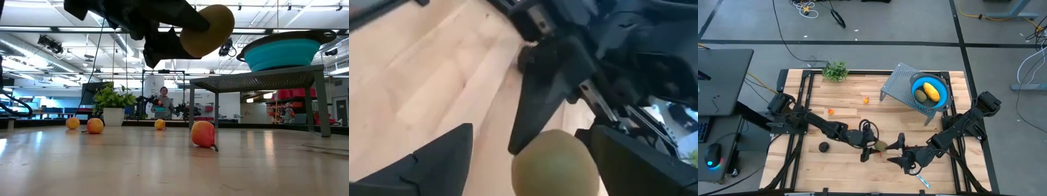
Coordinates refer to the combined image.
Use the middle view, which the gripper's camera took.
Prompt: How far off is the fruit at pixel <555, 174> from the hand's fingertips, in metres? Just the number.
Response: 0.031

